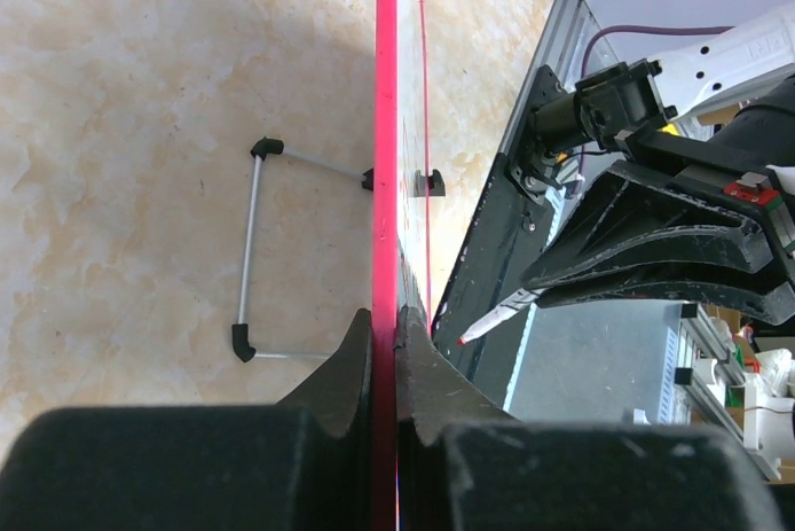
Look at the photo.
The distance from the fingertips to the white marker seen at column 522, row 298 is 0.156 meters.
